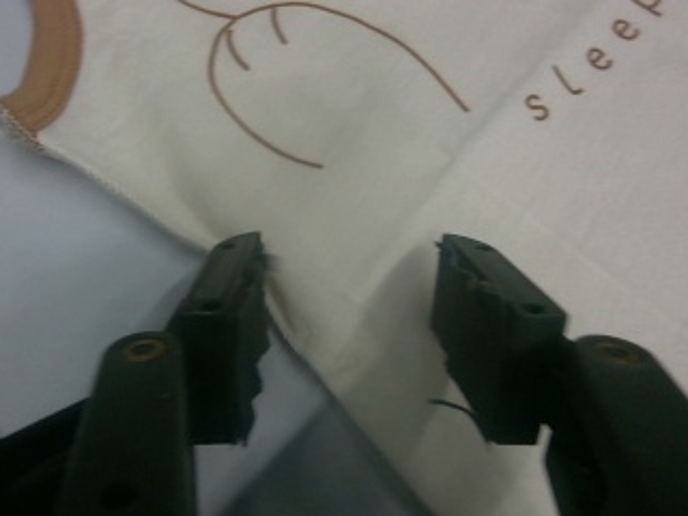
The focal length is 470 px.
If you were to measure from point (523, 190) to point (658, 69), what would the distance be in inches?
2.37

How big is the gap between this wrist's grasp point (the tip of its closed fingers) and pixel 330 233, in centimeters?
1.4

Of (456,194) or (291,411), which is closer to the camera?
(291,411)

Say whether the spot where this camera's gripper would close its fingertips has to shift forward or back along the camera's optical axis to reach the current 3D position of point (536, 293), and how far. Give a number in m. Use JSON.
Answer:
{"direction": "back", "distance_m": 0.040}

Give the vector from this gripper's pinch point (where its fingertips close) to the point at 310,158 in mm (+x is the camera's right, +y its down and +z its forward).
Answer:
(-9, -33, 7)

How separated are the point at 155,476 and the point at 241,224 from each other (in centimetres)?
7.3

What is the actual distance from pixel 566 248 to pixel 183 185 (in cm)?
9.6

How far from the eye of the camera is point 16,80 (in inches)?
4.82

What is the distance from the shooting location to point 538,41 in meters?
0.140

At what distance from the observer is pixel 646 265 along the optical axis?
118 millimetres

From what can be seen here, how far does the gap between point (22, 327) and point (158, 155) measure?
0.052 metres

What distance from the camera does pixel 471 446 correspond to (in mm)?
101

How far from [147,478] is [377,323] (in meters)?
0.067

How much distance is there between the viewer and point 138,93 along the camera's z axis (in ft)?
0.405

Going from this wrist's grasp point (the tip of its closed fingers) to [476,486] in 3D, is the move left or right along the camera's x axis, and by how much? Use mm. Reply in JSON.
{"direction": "right", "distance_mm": 27}

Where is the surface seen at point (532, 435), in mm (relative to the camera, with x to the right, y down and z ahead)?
(29, 27, 74)

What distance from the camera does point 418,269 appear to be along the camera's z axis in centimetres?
11.3

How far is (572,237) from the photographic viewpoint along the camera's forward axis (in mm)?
119

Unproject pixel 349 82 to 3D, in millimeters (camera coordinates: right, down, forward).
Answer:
(1, -49, 130)

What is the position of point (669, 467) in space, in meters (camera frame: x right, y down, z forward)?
(0.033, 0.021, 0.050)

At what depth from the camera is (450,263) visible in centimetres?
8.7

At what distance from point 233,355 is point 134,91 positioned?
0.091 meters

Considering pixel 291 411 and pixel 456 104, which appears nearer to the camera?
pixel 291 411

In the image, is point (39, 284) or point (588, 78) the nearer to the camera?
point (39, 284)

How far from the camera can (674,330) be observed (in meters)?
0.113
